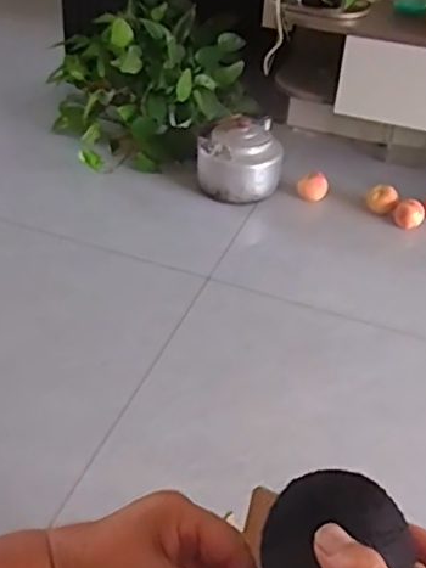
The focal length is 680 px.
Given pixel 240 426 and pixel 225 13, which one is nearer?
pixel 240 426

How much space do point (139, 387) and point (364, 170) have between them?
896mm

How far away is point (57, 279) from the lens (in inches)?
55.86

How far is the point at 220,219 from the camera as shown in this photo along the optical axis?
5.042ft

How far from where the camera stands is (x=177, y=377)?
1.158 metres

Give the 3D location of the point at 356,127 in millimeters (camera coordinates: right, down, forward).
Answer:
(409, -451, 1932)

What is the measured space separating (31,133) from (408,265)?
3.376 feet

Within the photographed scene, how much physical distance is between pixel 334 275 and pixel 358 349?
21.6 cm

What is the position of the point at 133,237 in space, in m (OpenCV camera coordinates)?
(-0.177, -0.104, 1.493)

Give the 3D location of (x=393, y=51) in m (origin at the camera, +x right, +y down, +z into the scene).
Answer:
(0.389, -0.503, 1.447)

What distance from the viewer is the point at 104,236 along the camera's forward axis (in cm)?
150.8

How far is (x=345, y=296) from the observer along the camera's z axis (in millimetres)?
1398

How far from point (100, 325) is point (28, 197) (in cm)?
44.6

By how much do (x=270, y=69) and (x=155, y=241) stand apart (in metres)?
0.613

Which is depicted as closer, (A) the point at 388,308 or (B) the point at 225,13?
(A) the point at 388,308

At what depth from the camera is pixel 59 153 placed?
167.4 centimetres

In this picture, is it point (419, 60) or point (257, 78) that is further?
point (257, 78)

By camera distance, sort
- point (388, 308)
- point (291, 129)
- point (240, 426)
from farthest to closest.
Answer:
point (291, 129)
point (388, 308)
point (240, 426)

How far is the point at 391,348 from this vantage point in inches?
51.11

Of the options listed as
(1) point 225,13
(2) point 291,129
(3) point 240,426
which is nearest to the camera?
(3) point 240,426

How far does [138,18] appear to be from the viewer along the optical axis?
1.723 metres

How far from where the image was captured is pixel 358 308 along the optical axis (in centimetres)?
137.3

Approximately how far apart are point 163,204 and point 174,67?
368mm
